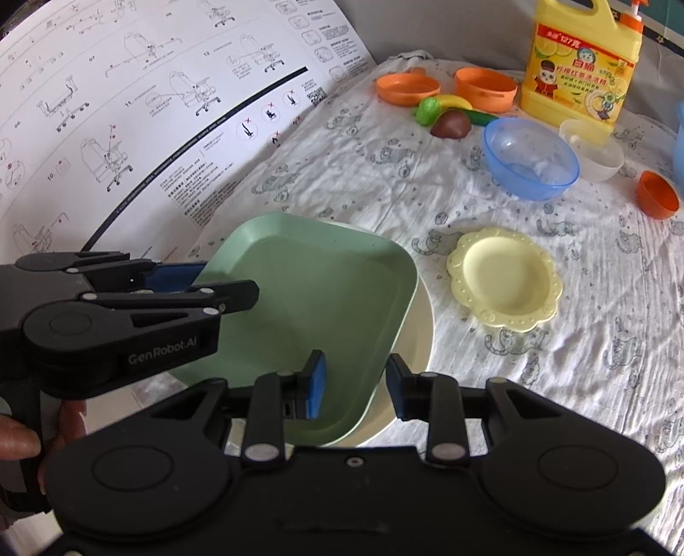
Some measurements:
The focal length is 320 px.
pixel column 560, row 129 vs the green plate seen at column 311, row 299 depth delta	8.2 cm
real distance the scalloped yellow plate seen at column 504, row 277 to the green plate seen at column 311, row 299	15.3 cm
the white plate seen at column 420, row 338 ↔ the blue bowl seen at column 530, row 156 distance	26.6 cm
